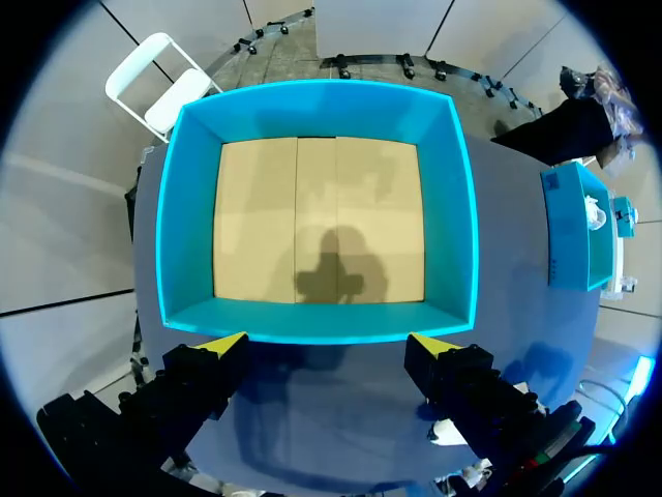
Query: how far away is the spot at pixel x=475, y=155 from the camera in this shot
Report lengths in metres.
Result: Approx. 0.347m.
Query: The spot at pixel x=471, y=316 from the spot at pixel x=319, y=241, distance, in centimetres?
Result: Approx. 24.0cm.
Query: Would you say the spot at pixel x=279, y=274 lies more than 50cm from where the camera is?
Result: No.
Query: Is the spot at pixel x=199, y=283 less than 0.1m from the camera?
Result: No.
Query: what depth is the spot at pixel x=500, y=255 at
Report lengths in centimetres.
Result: Approx. 34.6cm.
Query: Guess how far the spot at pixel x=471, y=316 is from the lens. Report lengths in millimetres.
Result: Approx. 205mm.
